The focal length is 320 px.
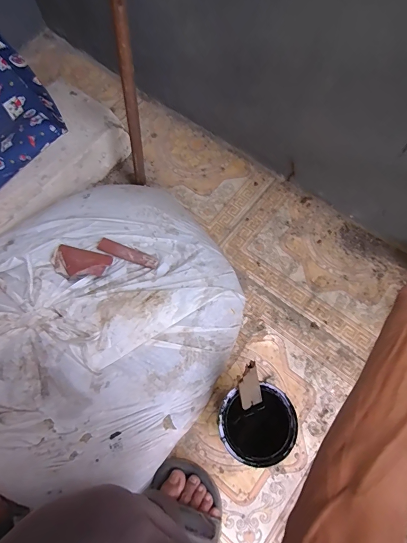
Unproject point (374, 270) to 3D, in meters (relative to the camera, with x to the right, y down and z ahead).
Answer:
(0.333, -0.003, 0.626)

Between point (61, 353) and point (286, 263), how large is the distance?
43.1 centimetres

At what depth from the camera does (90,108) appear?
67.2 centimetres

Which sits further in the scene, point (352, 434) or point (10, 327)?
point (10, 327)

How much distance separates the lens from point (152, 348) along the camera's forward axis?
1.597ft

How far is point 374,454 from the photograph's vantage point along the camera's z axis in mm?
271

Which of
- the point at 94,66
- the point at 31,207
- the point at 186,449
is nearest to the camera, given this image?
the point at 186,449

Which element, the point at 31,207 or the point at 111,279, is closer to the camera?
the point at 111,279

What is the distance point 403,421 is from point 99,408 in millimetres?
374

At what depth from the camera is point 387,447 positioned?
27.0 centimetres

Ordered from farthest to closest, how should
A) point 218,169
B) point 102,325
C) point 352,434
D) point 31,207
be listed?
1. point 218,169
2. point 31,207
3. point 102,325
4. point 352,434

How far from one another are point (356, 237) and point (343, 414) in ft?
1.426

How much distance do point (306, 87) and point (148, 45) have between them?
0.354m

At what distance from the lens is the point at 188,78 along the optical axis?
679 mm

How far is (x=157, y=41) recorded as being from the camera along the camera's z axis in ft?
2.065

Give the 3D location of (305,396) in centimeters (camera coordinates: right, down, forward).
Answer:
(17.4, 21.4, 54.9)

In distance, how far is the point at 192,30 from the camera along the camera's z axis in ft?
1.875

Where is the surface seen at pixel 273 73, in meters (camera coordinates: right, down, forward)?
(0.117, -0.331, 0.538)

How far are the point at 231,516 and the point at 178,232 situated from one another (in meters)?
0.452

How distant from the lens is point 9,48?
43.5 cm

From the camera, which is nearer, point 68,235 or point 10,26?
point 68,235

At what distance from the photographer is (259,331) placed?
1.946 feet

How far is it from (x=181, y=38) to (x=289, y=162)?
1.006 feet
